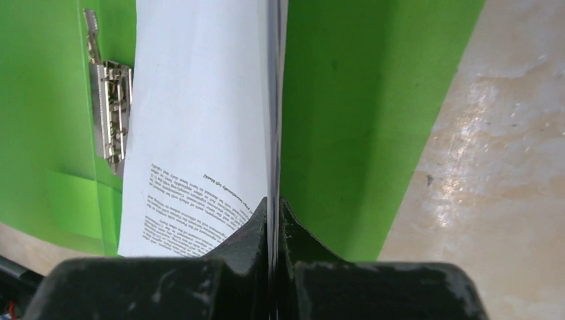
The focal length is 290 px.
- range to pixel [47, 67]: 246mm
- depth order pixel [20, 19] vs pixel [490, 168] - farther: pixel [20, 19]
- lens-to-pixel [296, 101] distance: 175mm
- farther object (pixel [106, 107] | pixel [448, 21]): pixel [106, 107]
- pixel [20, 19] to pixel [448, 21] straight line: 318mm
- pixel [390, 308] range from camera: 31mm
